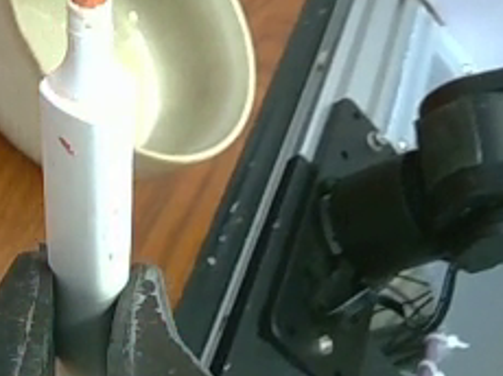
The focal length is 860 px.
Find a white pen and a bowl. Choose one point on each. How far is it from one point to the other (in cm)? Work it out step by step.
White pen: pixel (86, 95), depth ≈ 10.6 cm
Bowl: pixel (178, 14), depth ≈ 43.8 cm
Difference across the image ≈ 6.5 cm
Depth difference = 43.8 - 10.6 = 33.2 cm
Total distance = √(difference across the image² + depth difference²) = √(6.5² + 33.2²) = 33.8 cm
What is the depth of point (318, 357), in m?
0.452
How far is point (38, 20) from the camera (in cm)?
41.2
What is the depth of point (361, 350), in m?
0.479
